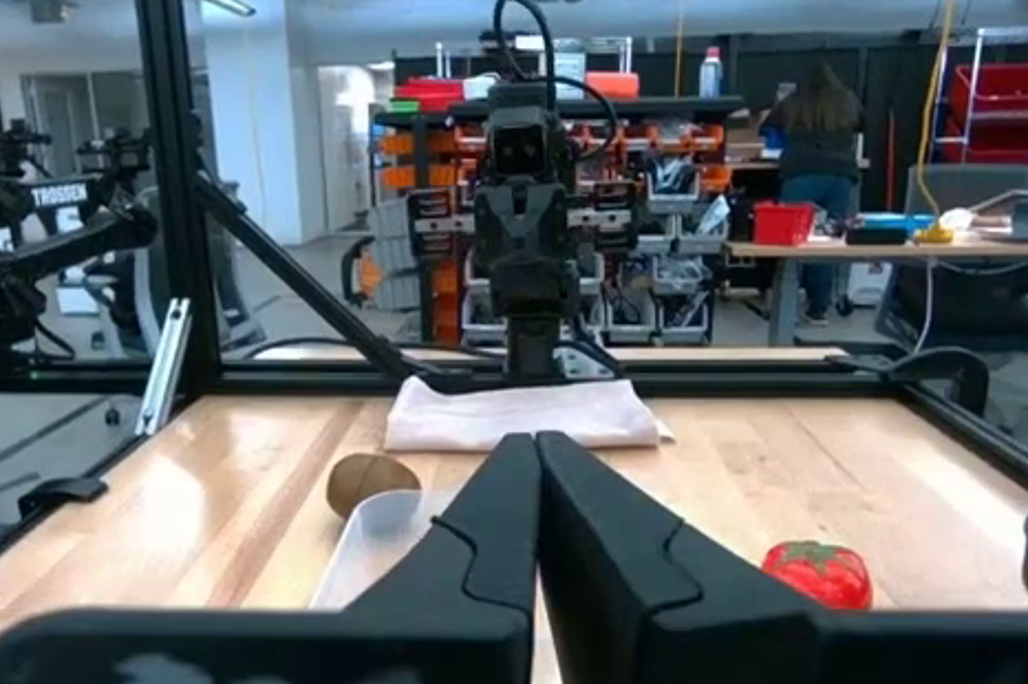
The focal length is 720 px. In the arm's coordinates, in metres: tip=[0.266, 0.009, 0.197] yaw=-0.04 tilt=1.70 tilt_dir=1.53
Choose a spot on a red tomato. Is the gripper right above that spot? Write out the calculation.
Red tomato: pixel (819, 568)
Where the gripper would land: below the image
Gap right in the image ≈ 0.164 m
Gap up in the image ≈ 0.222 m
Image right, in the arm's axes = (cos(yaw), sin(yaw)) = (cos(-0.04), sin(-0.04)) = (0.999, -0.040)
Image up, in the arm's axes = (-sin(yaw), cos(yaw)) = (0.040, 0.999)
Move = gap right × image right + gap up × image up = 0.164 × (0.999, -0.040) + 0.222 × (0.040, 0.999) = (0.173, 0.215) m
New position = tip + move = (0.266, 0.009) + (0.173, 0.215) = (0.439, 0.224) m
Length of the move = √(0.173² + 0.215²) = 0.276 m
Lined up (within 0.02 m)? 0.276 ≥ 0.02, so no
